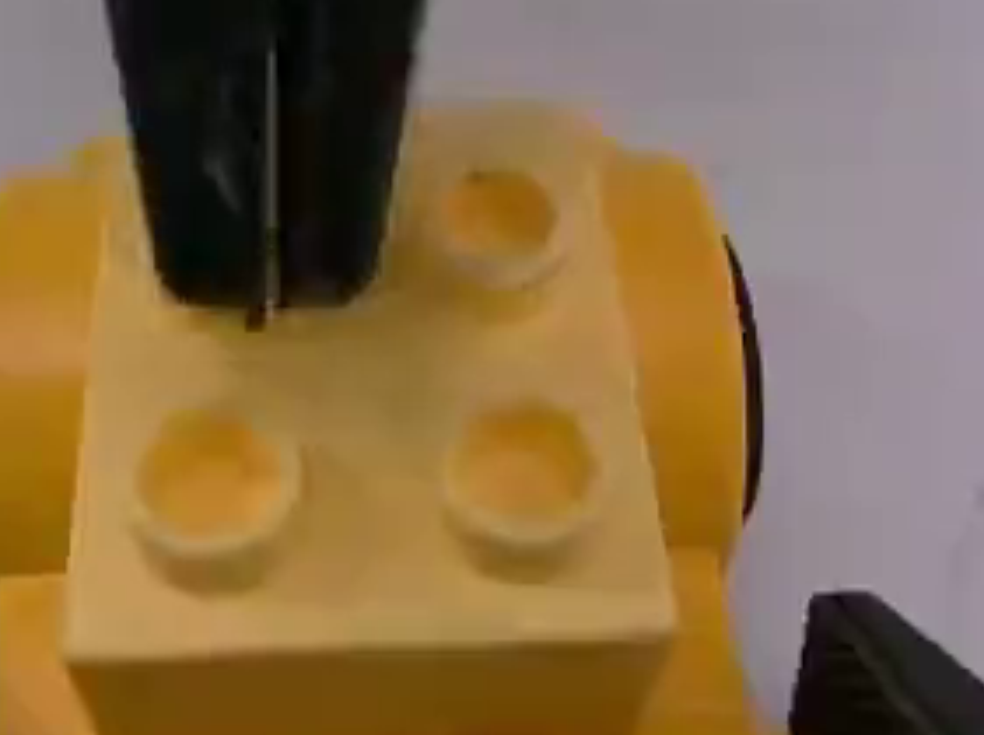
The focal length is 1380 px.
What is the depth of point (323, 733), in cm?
8.0
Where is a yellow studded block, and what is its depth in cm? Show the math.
Position in the image: (365, 540)
Edge pixels: (82, 446), (638, 426)
Apparent size = sqrt((638 - 82)^2 + (446 - 426)^2) = 556 px
Actual size: about 3.2 cm
Depth = focal length * actual size / apparent size = 1380 * 3.2 / 556 = 7.9 cm
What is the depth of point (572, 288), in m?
0.086
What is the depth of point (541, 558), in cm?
7.4
